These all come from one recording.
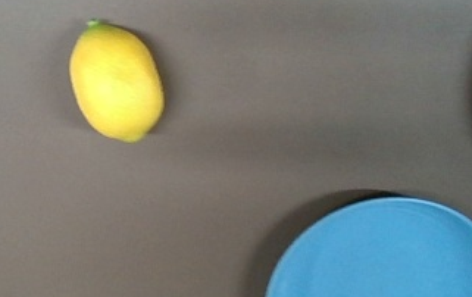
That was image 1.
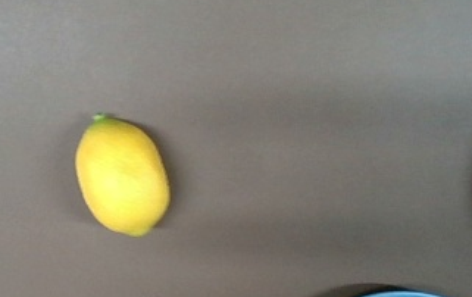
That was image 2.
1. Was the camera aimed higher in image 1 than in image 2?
no
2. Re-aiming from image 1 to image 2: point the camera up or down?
up
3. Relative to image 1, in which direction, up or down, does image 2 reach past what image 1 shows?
up
